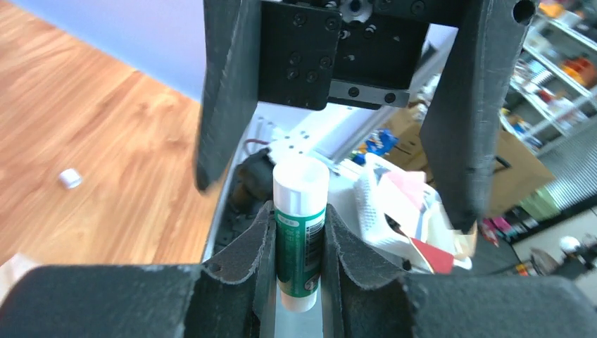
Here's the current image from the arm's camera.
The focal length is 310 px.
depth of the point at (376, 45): 0.156 m
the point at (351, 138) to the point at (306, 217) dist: 0.768 m
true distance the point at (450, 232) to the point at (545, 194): 3.601 m
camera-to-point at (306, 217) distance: 0.103 m
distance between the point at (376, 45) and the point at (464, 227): 0.101 m
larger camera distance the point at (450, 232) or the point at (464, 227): the point at (450, 232)
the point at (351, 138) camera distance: 0.852 m
